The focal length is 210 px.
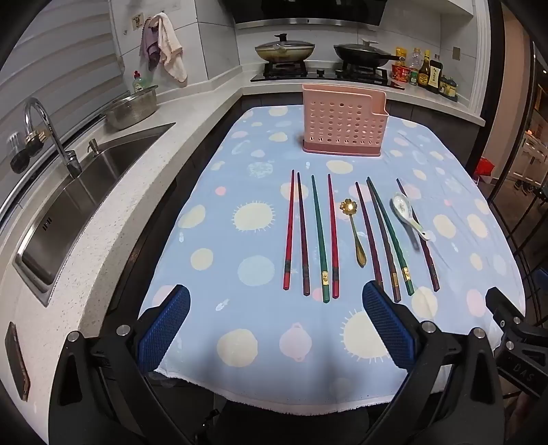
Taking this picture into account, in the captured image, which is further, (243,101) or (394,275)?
(243,101)

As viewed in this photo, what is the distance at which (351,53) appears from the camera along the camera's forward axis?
0.75 metres

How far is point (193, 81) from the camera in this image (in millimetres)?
741

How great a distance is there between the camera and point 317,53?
1.01 meters

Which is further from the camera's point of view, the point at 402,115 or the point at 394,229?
the point at 402,115

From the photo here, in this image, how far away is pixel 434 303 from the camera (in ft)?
0.67

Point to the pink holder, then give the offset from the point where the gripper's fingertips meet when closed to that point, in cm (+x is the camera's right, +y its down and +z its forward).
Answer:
(344, 119), offset (14.1, -24.1, 24.3)

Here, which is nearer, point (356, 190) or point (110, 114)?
point (356, 190)

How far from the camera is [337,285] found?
9.32 inches

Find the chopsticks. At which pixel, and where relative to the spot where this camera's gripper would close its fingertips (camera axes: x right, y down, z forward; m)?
(320, 235), offset (0.065, -0.016, 0.161)

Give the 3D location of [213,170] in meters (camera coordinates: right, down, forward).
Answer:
(-0.128, -0.107, 0.417)

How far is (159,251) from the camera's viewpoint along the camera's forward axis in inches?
13.11

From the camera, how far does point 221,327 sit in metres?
0.22

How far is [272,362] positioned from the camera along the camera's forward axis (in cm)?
18.5

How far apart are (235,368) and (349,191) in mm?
319

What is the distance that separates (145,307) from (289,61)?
115.1 centimetres

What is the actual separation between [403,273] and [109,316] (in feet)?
1.35

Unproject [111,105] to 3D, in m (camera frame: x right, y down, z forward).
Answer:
(-0.744, -0.534, 0.632)

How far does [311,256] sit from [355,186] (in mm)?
171
